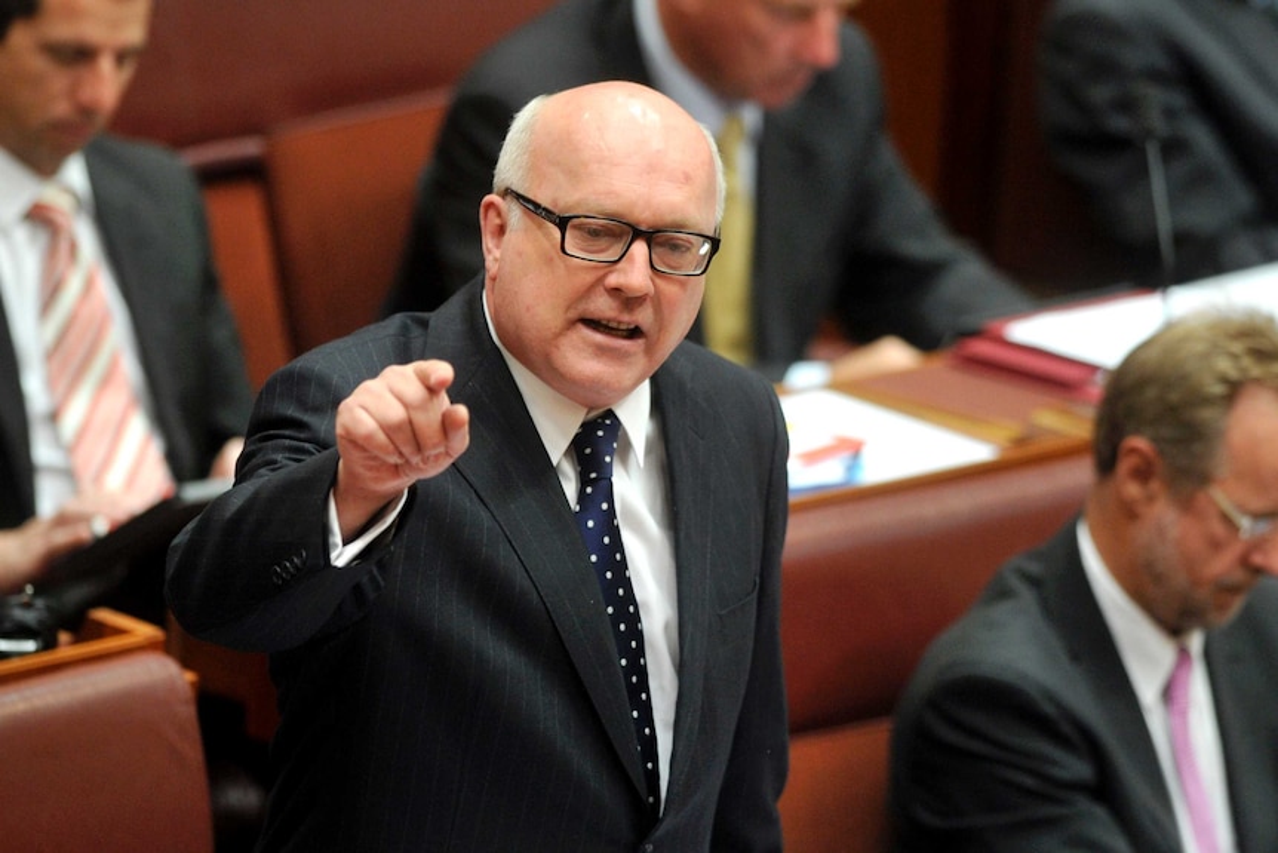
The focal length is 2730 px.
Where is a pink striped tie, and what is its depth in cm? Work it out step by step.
Pixel: (91, 368)
Opposite edges: (43, 193), (141, 505)
Apparent span = √((141 − 43)² + (505 − 193)²) = 327 px
Actual span ≈ 38.2 cm
Distance = focal length × actual span ÷ apparent span = 2730 × 38.2 ÷ 327 = 318.9 cm
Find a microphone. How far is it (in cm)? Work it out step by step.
Pixel: (1157, 175)
Opposite edges: (1145, 80), (1166, 300)
Apparent span = √((1166 − 1145)² + (300 − 80)²) = 221 px
Actual span ≈ 25.7 cm
Distance = focal length × actual span ÷ apparent span = 2730 × 25.7 ÷ 221 = 317.5 cm
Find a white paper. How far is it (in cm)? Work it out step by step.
Pixel: (876, 436)
Opposite edges: (789, 432), (997, 456)
Apparent span = √((997 − 789)² + (456 − 432)²) = 209 px
Actual span ≈ 22.7 cm
Distance = focal length × actual span ÷ apparent span = 2730 × 22.7 ÷ 209 = 296.5 cm
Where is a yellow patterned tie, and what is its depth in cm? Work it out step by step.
Pixel: (731, 258)
Opposite edges: (728, 356), (734, 113)
Apparent span = √((734 − 728)² + (356 − 113)²) = 243 px
Actual span ≈ 31.4 cm
Distance = focal length × actual span ÷ apparent span = 2730 × 31.4 ÷ 243 = 352.8 cm
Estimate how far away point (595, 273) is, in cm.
215.4
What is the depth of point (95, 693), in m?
2.377
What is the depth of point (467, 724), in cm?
218.6
